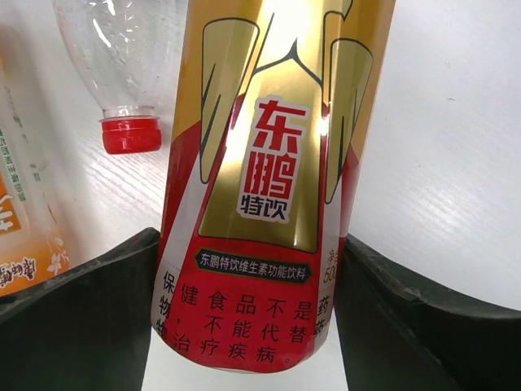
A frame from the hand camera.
The bottle at (283, 57) is the goal; which way does the red cap at (130, 132) move relative to the camera: farther or closer?
closer
To bring the bottle at (283, 57) to the red cap at (130, 132), is the motion to the right or to the left in the image?
left
Considering only width, is the red cap at (130, 132) too wide to pass between fingers opened to 3 cm? Yes or no?
no
